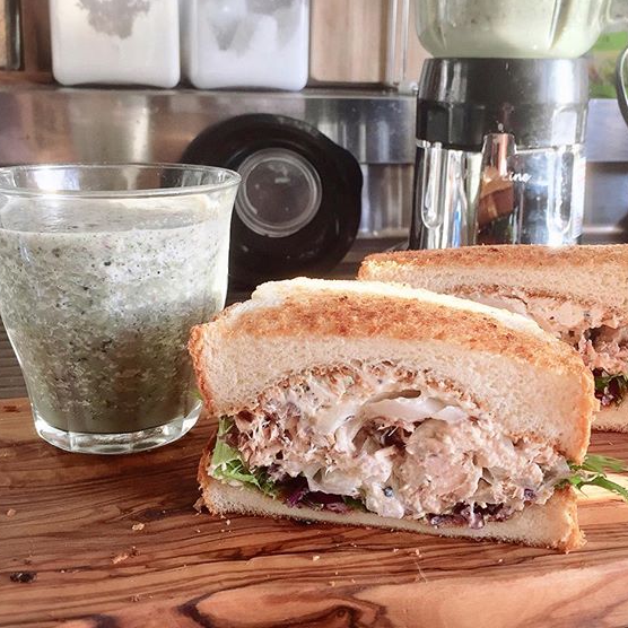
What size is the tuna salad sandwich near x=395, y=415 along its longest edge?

12.7 cm

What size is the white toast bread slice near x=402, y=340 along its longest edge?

12.0 cm

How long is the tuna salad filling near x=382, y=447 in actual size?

10.4 cm

